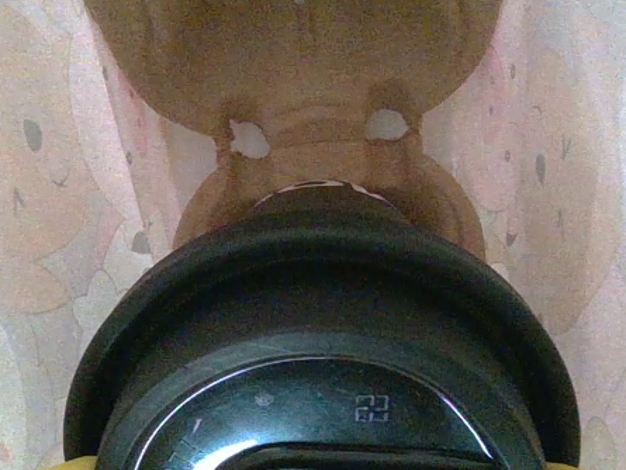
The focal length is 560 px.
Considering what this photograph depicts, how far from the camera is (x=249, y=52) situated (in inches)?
5.19

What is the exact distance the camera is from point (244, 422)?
0.236ft

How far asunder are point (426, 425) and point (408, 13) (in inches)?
3.80

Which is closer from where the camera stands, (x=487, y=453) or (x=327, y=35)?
(x=487, y=453)

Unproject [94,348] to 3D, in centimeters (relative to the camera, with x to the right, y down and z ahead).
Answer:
(-3.3, 1.7, 8.3)

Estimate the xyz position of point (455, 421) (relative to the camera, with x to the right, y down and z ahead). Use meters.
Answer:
(0.019, 0.025, 0.071)

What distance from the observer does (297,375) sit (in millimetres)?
71

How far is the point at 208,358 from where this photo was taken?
2.72 inches

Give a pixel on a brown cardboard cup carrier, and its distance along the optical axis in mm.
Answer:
[287, 64], 132 mm

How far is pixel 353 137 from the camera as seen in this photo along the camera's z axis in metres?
0.14

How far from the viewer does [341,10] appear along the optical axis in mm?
129

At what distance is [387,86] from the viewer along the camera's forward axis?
0.446 feet

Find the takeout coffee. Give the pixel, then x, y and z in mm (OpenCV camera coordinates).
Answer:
(324, 401), at (1, 22, 71)

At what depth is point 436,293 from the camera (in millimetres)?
83

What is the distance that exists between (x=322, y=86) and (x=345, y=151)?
0.053ft

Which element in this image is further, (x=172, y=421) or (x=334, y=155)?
(x=334, y=155)

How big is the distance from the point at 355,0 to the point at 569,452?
10.3 cm

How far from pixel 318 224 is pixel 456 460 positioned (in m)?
0.04
